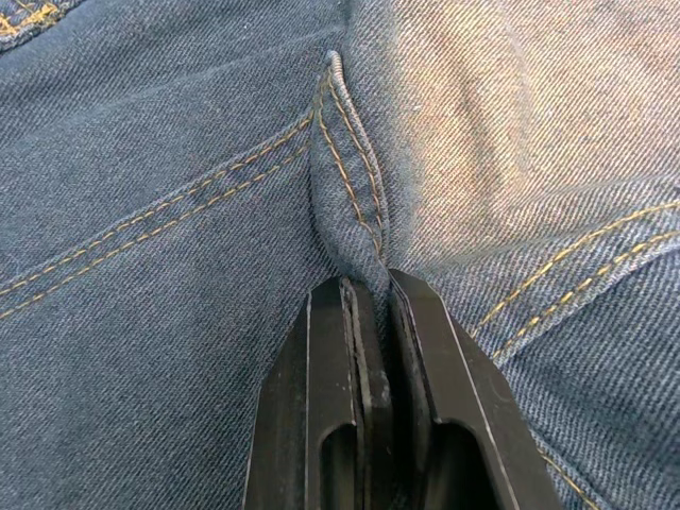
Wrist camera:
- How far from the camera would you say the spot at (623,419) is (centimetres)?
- 8.1 cm
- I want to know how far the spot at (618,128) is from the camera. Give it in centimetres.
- 11.0 cm
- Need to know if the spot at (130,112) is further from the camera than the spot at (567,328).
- yes
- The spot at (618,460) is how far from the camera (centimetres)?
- 8.1 cm
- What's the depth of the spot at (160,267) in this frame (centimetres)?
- 10.4 cm
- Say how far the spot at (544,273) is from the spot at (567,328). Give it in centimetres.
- 1.2 cm
